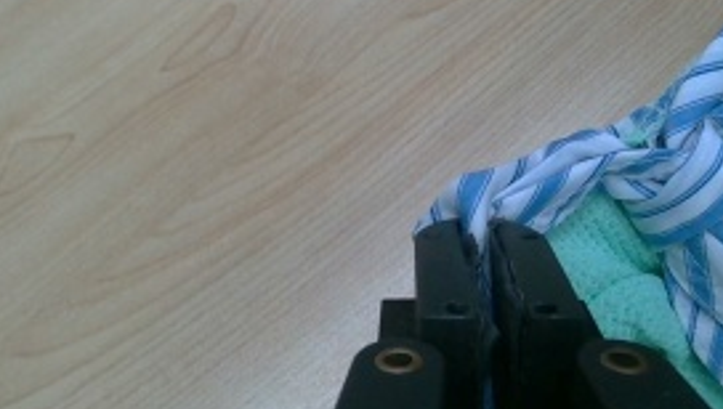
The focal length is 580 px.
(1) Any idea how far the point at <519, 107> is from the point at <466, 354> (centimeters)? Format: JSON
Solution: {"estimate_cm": 14.0}
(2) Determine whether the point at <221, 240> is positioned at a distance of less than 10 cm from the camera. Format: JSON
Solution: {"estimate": false}
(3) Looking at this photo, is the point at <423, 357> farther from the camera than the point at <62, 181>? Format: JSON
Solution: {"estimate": false}
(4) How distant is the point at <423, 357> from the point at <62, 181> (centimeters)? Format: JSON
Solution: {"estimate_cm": 17.2}
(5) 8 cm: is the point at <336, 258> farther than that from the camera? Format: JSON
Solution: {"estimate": true}
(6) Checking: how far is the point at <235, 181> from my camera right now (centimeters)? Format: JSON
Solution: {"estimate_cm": 19.6}
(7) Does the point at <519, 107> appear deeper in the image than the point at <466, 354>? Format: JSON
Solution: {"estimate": true}
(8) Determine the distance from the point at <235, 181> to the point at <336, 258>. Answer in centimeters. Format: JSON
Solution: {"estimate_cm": 4.4}
